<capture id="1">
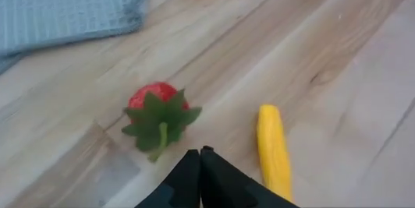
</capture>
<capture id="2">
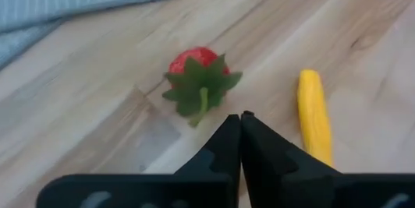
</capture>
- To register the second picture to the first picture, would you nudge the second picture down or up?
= down
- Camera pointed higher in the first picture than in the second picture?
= yes
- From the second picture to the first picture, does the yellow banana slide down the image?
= yes
